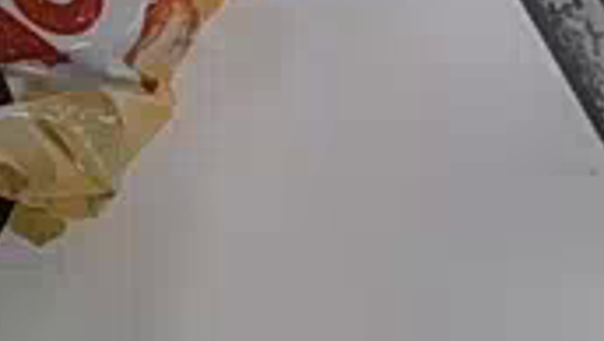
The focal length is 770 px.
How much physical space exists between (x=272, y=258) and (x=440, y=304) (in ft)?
0.294

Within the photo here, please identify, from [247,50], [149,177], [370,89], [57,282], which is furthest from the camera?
[370,89]

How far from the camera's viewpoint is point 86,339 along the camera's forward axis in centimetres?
23.6

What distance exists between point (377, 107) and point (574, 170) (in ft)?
0.503

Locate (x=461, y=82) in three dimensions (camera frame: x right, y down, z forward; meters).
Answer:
(0.088, -0.049, 0.429)

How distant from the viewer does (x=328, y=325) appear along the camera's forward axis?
297mm

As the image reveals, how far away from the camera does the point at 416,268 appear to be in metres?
0.341

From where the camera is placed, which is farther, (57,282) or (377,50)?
(377,50)

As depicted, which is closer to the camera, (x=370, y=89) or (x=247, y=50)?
(x=247, y=50)

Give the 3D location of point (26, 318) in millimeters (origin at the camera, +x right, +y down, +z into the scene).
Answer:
(-84, 45, 227)

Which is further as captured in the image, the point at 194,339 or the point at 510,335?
the point at 510,335

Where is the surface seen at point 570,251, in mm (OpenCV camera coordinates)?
(143, 43, 421)

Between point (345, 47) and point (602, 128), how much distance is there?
197.6 cm

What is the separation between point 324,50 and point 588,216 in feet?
0.622

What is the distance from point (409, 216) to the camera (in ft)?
1.163

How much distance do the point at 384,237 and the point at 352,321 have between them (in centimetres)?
4.7

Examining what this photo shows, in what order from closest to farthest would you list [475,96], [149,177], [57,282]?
[57,282] → [149,177] → [475,96]

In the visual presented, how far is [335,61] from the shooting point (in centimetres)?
37.1

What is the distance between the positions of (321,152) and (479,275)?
3.88 inches

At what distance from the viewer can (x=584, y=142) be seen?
483 mm

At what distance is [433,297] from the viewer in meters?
0.340

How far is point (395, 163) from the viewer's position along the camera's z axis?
36.5cm

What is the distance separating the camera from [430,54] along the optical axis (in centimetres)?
42.4
